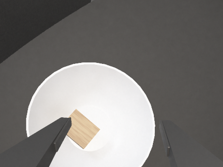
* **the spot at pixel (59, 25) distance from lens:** 36.4 cm
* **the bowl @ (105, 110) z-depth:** 32.3 cm
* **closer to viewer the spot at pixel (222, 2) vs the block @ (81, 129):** The block @ (81, 129)
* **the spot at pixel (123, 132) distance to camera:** 31.0 cm
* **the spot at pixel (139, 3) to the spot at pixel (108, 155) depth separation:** 12.1 cm
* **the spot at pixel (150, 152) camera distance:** 31.7 cm
